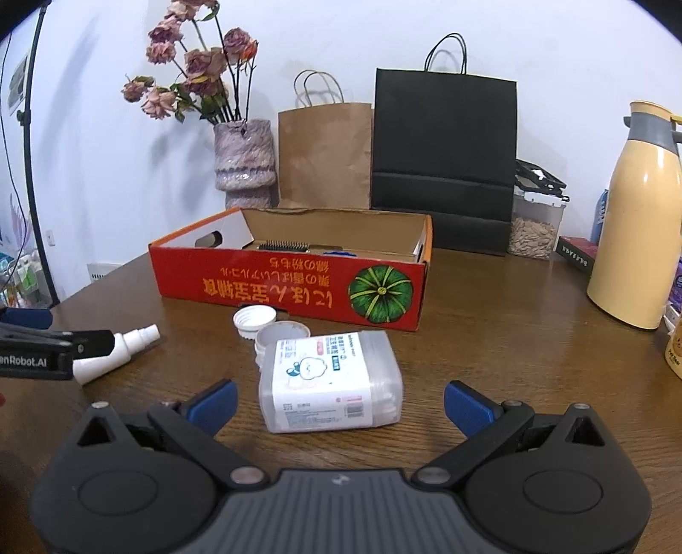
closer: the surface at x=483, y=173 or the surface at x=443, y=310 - The surface at x=443, y=310.
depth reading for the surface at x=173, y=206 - 0.789 metres.
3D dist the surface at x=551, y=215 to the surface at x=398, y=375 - 0.494 metres.
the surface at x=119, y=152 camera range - 0.744 metres.
